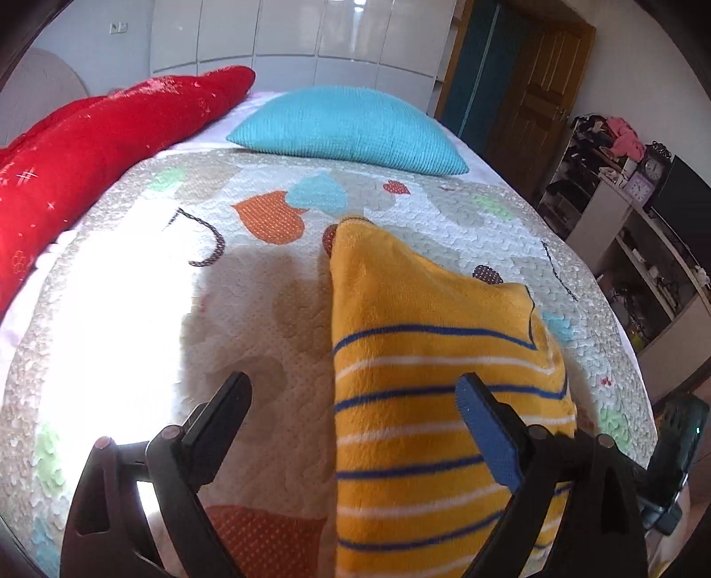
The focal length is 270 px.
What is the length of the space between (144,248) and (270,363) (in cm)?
22.2

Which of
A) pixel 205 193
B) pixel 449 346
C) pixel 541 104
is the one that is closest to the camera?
pixel 449 346

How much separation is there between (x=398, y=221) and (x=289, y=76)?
1.761 m

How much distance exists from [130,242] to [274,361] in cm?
25.3

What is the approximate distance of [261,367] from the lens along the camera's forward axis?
199mm

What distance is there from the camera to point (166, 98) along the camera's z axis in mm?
386

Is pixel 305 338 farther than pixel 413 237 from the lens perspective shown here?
No

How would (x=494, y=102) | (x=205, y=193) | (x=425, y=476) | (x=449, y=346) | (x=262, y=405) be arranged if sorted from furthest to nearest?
1. (x=494, y=102)
2. (x=205, y=193)
3. (x=262, y=405)
4. (x=449, y=346)
5. (x=425, y=476)

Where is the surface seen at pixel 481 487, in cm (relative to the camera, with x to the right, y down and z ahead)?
(6.9, 10.1, 10.8)

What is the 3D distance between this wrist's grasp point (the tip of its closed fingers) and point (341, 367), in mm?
33

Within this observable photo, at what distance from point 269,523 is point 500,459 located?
148 millimetres

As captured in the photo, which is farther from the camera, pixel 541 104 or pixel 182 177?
pixel 541 104

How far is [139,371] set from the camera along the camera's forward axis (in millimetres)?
171

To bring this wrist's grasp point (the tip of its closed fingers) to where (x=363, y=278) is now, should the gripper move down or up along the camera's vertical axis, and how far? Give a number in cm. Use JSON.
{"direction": "up", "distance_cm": 4.8}

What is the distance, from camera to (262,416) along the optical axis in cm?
17.3

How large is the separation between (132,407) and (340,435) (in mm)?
166

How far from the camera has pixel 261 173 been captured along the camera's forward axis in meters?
0.374

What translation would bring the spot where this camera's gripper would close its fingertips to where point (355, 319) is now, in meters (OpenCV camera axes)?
(0.002, -0.021, 0.041)

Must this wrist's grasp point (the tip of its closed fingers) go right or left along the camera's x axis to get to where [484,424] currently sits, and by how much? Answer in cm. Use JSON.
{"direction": "right", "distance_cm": 4.6}

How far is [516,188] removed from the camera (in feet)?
7.068

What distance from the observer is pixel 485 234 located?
1.197 feet

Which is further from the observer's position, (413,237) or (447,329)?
(413,237)

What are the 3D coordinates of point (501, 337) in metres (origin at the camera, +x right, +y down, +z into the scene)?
(0.104, 0.028, 0.170)

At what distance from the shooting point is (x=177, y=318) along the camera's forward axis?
0.212m

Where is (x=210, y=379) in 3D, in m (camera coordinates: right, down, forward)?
(-0.109, 0.063, 0.184)

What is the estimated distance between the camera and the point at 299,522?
0.420ft

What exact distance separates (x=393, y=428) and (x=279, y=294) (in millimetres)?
166
